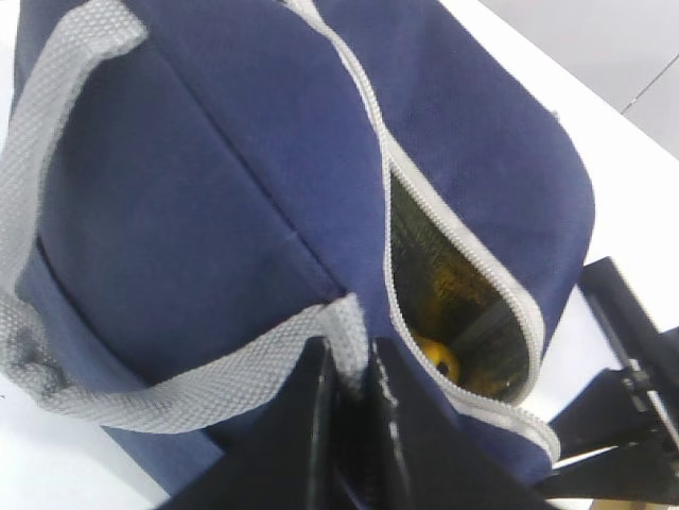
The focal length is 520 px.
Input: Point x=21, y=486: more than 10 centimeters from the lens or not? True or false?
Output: True
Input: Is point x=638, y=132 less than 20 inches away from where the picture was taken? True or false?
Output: False
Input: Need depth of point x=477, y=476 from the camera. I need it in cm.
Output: 7 centimeters
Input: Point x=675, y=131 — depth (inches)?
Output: 29 inches
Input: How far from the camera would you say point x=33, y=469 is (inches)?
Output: 10 inches
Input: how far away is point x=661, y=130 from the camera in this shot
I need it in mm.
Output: 757 millimeters
